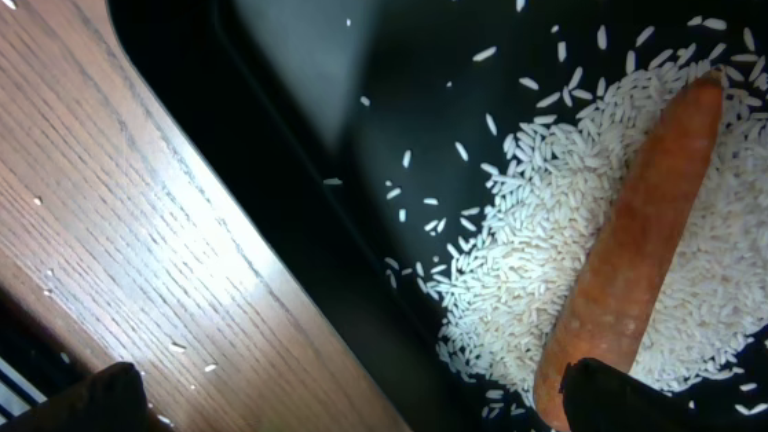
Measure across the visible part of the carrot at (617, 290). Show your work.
True size ~ 13.1 cm
Endpoints: (555, 427), (718, 73)
Size in pixels = sqrt((718 - 555)**2 + (427 - 73)**2) = 390 px
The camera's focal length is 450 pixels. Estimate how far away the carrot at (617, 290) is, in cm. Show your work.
Depth = focal length * true size / size in pixels = 450 * 13.1 / 390 = 15.1 cm
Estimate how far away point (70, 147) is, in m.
0.171
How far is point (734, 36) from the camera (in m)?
0.128
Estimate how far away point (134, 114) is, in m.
0.162
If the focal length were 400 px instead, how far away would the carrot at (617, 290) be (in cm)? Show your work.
Depth = focal length * true size / size in pixels = 400 * 13.1 / 390 = 13.4 cm
